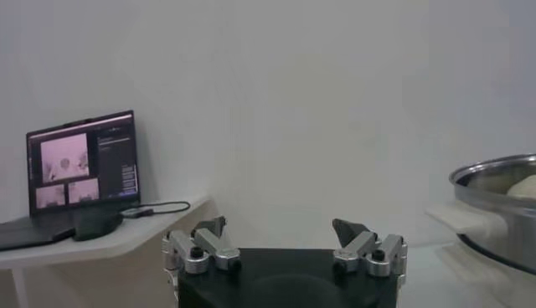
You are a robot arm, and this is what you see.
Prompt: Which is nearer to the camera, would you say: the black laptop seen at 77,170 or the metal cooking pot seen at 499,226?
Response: Between the black laptop seen at 77,170 and the metal cooking pot seen at 499,226, the one more in the foreground is the metal cooking pot.

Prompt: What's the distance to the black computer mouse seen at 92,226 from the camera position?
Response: The black computer mouse seen at 92,226 has a depth from the camera of 47.5 centimetres.

